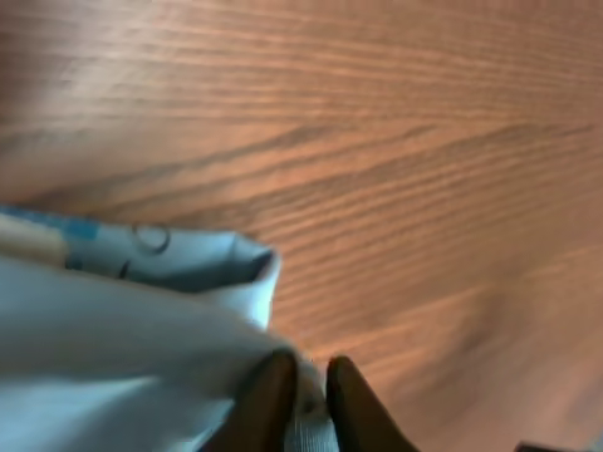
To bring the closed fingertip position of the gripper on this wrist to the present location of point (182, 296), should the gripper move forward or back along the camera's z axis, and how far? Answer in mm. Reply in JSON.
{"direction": "forward", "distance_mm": 49}

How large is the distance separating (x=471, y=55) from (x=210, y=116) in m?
0.15

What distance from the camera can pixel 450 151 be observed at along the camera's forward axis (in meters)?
0.23

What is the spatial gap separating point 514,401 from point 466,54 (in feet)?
1.21

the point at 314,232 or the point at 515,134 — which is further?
the point at 515,134

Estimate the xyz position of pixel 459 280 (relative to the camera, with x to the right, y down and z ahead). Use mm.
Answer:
(111, 39, 284)

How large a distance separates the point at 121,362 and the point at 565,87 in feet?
1.04

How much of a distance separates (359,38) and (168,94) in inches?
3.43

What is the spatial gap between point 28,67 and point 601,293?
1.825 feet

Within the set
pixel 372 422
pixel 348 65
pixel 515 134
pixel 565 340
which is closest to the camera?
pixel 372 422

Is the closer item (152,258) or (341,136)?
(152,258)

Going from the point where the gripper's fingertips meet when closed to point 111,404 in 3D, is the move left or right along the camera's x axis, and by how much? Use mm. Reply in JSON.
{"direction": "left", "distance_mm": 66}

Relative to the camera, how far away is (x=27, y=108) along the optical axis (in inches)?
4.89

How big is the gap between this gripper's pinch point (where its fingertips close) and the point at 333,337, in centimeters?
14.1

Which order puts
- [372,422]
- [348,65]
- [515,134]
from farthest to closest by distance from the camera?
1. [515,134]
2. [348,65]
3. [372,422]

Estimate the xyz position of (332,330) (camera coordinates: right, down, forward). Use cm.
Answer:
(1.8, 5.9, 23.0)

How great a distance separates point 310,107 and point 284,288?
8.6cm

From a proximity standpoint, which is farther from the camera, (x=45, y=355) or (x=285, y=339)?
(x=285, y=339)

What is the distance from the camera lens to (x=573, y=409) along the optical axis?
551 millimetres

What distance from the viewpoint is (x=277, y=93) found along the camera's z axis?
166 millimetres

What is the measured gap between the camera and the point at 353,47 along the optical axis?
17.7cm

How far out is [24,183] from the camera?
0.13 m

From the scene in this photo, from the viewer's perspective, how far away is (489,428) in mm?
406

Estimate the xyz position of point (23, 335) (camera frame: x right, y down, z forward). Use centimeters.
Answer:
(-8.7, 3.4, 12.9)

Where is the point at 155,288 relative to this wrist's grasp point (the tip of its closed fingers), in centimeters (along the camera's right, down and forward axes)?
(-5.3, -1.2, 4.8)

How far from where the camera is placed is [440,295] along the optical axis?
0.28 metres

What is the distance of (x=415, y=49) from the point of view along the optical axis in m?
0.20
